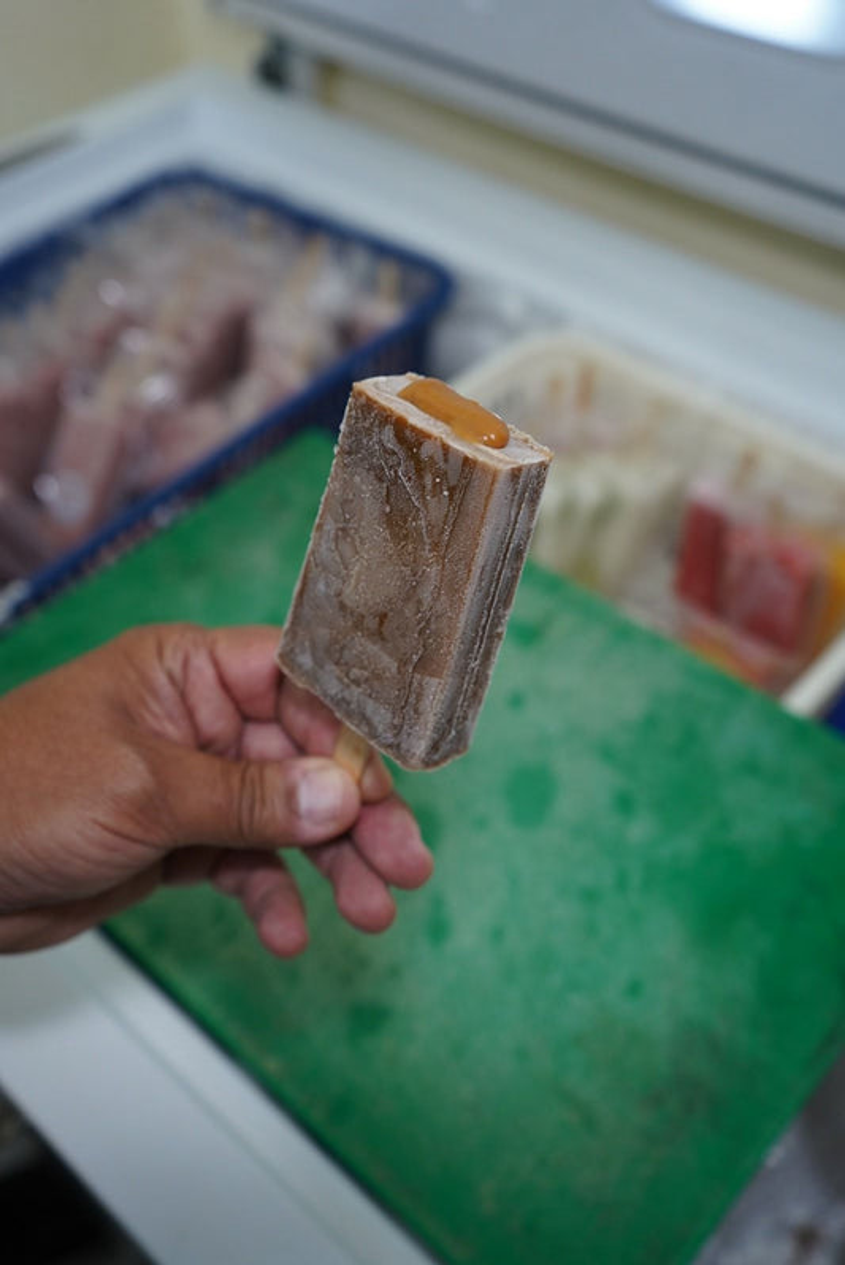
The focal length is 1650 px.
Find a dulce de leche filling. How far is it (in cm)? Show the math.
Position in the image: (457, 412)
Edge pixels: (408, 384), (506, 441)
Apparent span = sqrt((506 - 408)**2 + (441 - 384)**2) = 113 px
Physical span ~ 2.6 cm
Distance from the camera = focal length * physical span / apparent span = 1650 * 2.6 / 113 = 38.0 cm
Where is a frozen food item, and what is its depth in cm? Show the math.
Position in the image: (412, 565)
Edge pixels: (384, 752), (441, 384)
Apparent span = sqrt((441 - 384)**2 + (752 - 384)**2) = 372 px
Physical span ~ 8.9 cm
Distance from the camera = focal length * physical span / apparent span = 1650 * 8.9 / 372 = 39.5 cm
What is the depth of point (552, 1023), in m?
0.529
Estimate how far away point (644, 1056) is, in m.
0.521
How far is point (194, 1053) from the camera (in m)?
0.527
